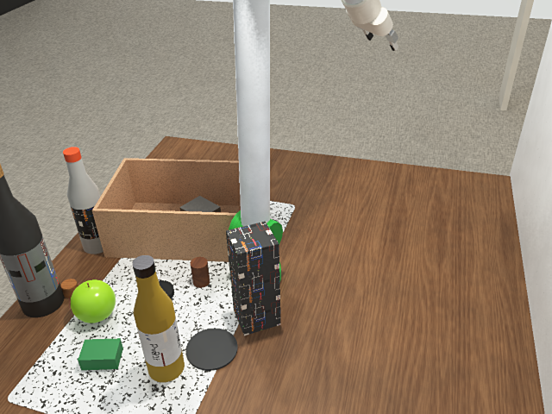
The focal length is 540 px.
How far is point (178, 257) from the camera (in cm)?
110.0
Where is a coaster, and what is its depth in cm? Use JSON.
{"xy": [211, 349], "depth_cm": 91.0}
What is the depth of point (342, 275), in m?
1.058
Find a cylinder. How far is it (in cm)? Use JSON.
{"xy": [200, 272], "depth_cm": 101.4}
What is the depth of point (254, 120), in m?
0.834
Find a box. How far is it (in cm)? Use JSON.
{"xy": [254, 277], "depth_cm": 86.9}
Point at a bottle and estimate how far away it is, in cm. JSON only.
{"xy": [156, 323], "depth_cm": 78.5}
